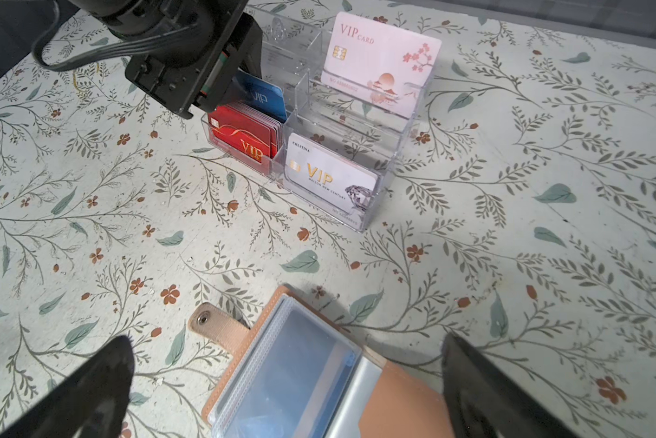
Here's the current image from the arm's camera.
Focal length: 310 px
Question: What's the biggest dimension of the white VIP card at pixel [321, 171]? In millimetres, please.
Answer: I'd guess 83 mm.

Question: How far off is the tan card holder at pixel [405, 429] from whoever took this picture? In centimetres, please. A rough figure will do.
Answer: Somewhere near 19 cm.

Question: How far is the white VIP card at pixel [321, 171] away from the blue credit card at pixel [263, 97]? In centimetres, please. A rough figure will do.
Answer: Estimated: 8 cm.

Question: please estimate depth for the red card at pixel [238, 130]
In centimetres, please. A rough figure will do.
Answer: Roughly 31 cm from the viewpoint.

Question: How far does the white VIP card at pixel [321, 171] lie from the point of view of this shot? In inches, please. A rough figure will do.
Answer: About 11 in.

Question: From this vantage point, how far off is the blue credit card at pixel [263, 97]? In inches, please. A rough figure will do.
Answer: Somewhere near 11 in.

